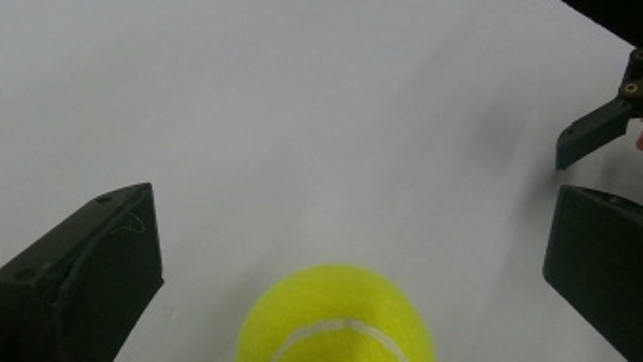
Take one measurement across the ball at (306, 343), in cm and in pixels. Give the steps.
Real size ≈ 6.2 cm
Opposite edges: (236, 343), (430, 343)
Apparent size = 430 - 236 = 194 px
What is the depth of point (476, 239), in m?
0.221
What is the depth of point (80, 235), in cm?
7.0
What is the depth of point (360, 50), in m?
0.266
